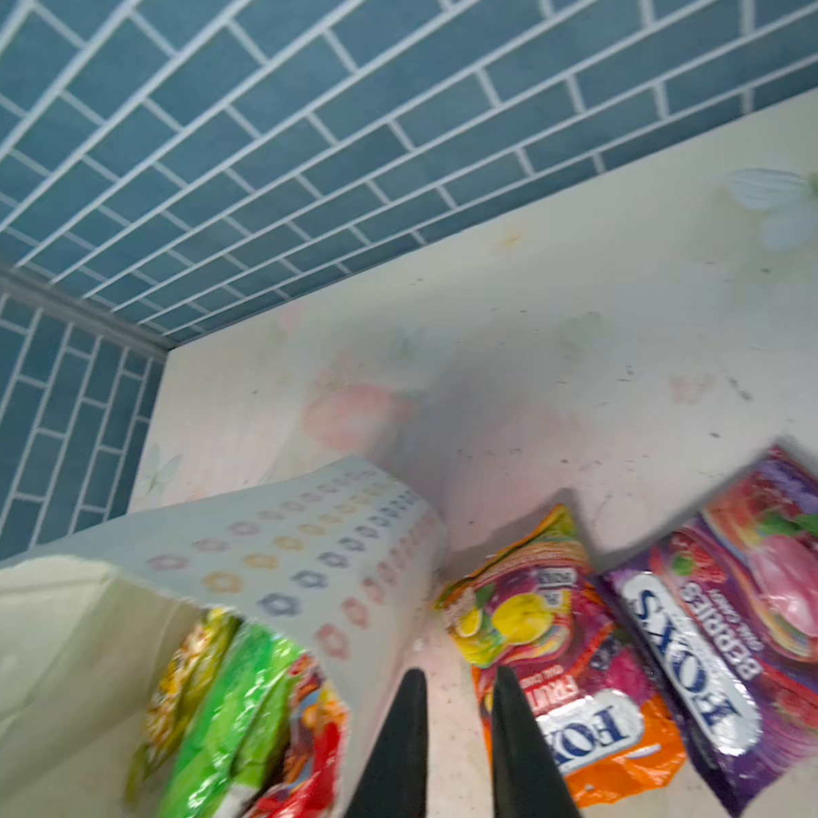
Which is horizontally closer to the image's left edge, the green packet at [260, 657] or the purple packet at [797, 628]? the green packet
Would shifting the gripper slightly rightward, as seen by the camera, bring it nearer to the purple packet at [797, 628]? yes
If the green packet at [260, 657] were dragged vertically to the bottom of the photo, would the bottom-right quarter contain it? no
